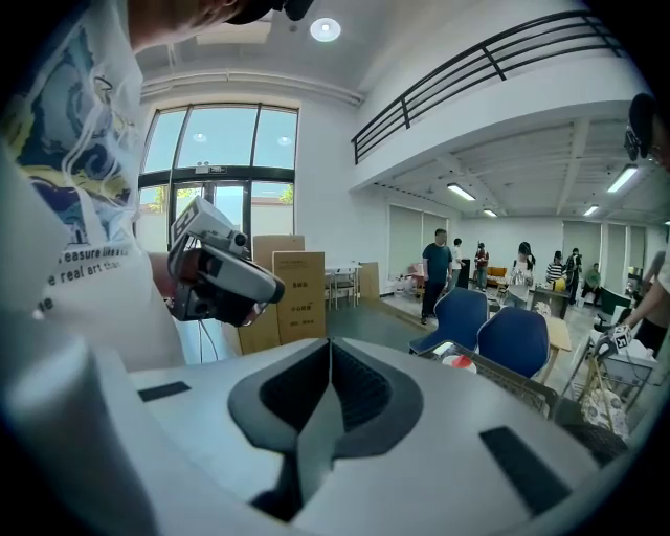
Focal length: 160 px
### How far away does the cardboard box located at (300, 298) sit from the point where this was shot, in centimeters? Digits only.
171

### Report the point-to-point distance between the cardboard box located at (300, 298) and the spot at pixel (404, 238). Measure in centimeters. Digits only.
375

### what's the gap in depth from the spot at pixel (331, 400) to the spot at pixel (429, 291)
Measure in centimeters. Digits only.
152

